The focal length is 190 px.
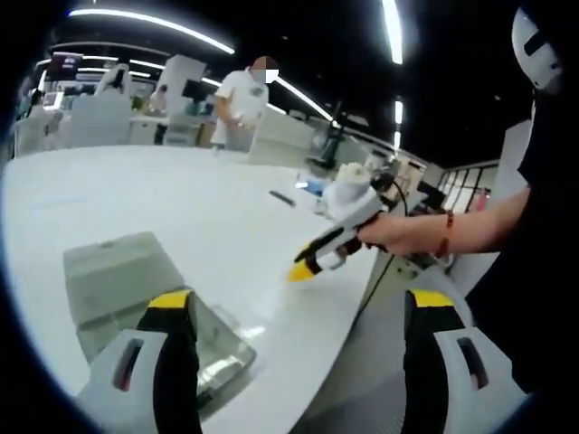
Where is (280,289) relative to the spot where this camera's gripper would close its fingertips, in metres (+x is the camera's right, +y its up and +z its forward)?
(-0.027, -0.083, 0.177)

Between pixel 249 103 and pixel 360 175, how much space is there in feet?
4.614

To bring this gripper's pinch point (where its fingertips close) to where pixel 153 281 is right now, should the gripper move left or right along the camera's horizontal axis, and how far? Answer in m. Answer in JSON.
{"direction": "left", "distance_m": 0.173}

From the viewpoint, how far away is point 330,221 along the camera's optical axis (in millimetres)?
689

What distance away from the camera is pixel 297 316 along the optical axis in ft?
0.850

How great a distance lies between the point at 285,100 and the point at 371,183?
504.5 centimetres

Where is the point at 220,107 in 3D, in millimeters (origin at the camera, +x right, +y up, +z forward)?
(-558, 743, 1163)

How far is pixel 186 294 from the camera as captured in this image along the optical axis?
0.087 metres

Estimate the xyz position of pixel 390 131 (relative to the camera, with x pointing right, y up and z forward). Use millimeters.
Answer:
(2703, 2289, 4804)

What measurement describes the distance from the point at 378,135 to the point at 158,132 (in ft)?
17.134

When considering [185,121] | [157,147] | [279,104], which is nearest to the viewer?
[157,147]

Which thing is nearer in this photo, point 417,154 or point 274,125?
point 274,125

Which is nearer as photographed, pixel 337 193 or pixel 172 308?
pixel 172 308

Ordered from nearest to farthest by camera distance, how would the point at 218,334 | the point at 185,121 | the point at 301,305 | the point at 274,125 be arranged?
the point at 218,334
the point at 301,305
the point at 274,125
the point at 185,121

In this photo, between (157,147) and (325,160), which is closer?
(157,147)

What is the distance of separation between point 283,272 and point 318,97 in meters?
5.295

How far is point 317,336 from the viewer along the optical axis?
0.233m

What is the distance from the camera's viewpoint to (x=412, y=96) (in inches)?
108.75

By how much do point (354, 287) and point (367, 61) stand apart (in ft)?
11.774

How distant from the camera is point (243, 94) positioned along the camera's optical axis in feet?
4.135

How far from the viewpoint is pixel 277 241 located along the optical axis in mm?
439

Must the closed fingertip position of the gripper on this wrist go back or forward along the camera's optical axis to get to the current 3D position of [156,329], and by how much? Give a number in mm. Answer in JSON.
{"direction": "back", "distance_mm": 72}

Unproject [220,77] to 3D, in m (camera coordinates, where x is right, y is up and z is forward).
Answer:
(-1.871, 3.211, 3.551)

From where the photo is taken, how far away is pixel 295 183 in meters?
1.053

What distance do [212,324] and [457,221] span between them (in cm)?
32.2

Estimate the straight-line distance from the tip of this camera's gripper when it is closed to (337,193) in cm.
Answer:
15.8

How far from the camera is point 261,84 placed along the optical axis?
1.342m
